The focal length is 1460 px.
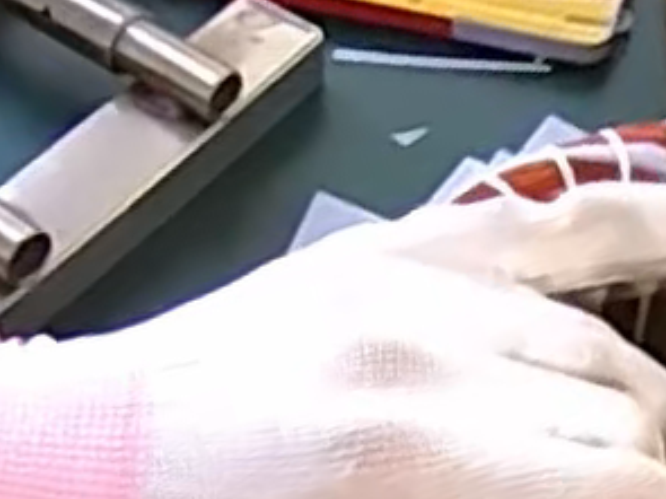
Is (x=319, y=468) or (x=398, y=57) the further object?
(x=398, y=57)

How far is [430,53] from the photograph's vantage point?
0.547 metres

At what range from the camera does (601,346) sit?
0.901 feet

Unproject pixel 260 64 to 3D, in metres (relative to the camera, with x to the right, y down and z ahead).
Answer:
(-0.025, -0.064, 0.508)

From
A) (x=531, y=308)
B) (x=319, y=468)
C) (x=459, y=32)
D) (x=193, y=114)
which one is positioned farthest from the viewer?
(x=459, y=32)

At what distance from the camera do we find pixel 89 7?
19.53 inches

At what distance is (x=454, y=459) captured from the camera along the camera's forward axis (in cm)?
23.9

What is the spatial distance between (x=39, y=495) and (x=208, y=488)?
0.030 m

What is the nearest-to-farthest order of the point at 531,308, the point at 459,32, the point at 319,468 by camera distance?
the point at 319,468
the point at 531,308
the point at 459,32

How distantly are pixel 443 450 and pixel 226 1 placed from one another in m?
0.333

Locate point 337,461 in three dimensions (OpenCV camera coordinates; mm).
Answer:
(1, 34, 239)

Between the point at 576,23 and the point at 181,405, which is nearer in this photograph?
the point at 181,405

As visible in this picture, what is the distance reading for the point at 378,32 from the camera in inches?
21.54

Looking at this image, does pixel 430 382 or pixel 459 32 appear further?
pixel 459 32

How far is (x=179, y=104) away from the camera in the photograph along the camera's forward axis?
0.490 meters

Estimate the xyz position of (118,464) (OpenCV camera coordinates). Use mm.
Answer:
(-37, 37, 250)

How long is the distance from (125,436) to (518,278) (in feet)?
0.267

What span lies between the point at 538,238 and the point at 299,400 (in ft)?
0.202

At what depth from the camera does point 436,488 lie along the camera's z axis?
9.35 inches

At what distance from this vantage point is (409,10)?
0.564 m

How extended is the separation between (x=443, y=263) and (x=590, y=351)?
3.1 centimetres

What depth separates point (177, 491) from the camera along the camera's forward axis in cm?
24.7

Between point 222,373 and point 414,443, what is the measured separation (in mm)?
38
